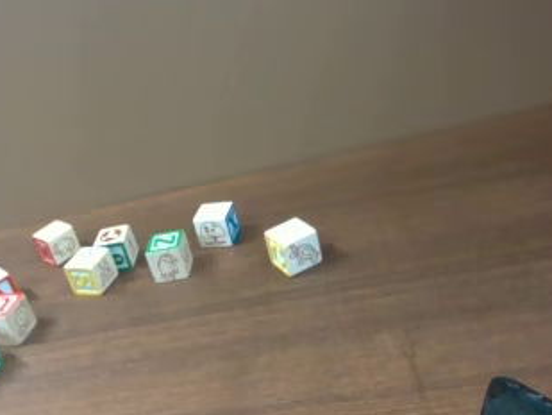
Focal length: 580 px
distance the surface at <359, 310> and the surface at <208, 272>
[m] Tell me briefly. Answer: They're about 0.136 m apart.
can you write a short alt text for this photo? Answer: Several white toy blocks with colored letters and pictures sit scattered on a brown wooden surface by a plain wall.
Does the camera see the surface at <25, 93> from a shorter distance than the yellow-edged cube at pixel <293, 245>? Answer: No
How far does the surface at <100, 276> lie from the point of view of this shot in m? Tell me briefly. Answer: Close to 0.477 m.
Please give distance of the yellow-edged cube at pixel <293, 245> from the surface at <25, 93>. [m] Tell me briefly. Answer: Around 0.338 m, point to point.
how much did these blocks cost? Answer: can't tell from the photo
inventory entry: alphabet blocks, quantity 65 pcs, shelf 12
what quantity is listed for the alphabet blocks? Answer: 65 pcs
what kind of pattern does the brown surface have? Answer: a wood grain
